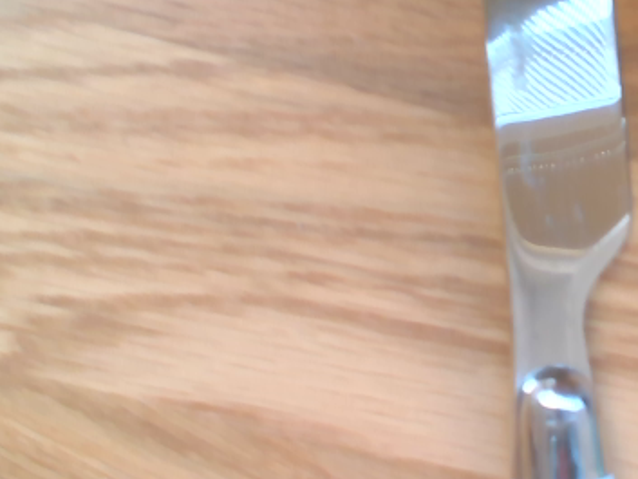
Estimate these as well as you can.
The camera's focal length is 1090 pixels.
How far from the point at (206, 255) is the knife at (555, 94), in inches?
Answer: 2.0
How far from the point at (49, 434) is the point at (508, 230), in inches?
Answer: 2.6
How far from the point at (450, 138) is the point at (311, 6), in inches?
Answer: 1.0
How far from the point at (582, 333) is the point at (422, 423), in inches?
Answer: 1.0
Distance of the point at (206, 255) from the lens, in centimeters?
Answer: 14.8
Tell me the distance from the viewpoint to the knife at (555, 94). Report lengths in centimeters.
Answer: 14.0
